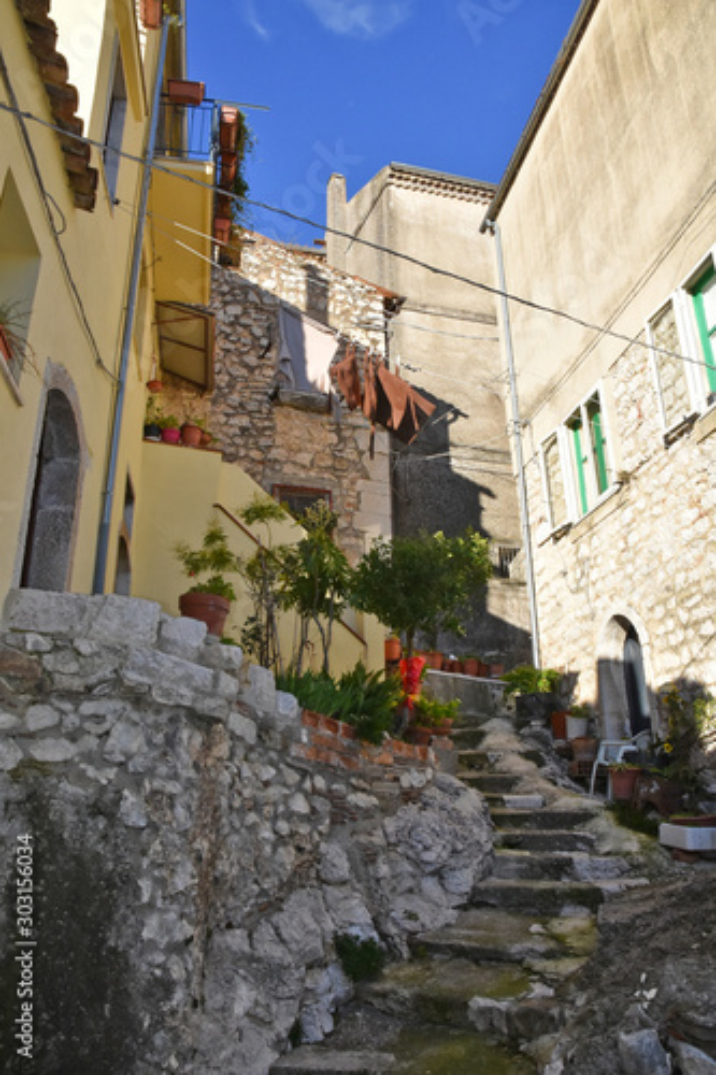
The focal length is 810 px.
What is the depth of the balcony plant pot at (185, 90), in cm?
831.2
